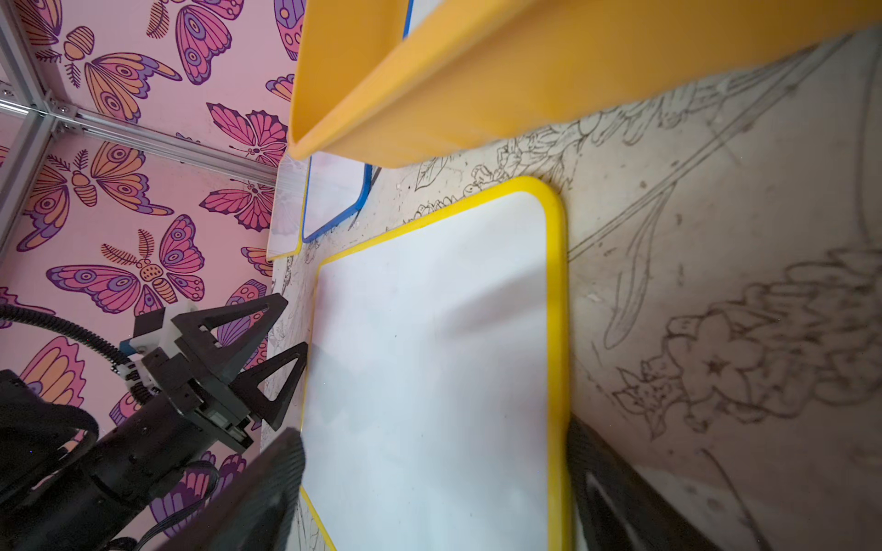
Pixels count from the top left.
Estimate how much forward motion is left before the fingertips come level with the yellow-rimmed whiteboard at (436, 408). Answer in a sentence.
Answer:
Along where the gripper points, the separation between its tips and the yellow-rimmed whiteboard at (436, 408) is 5cm.
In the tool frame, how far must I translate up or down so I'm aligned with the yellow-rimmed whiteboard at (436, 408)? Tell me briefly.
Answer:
Move the gripper 4cm down.
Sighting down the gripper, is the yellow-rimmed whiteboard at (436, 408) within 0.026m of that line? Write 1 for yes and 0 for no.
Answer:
0
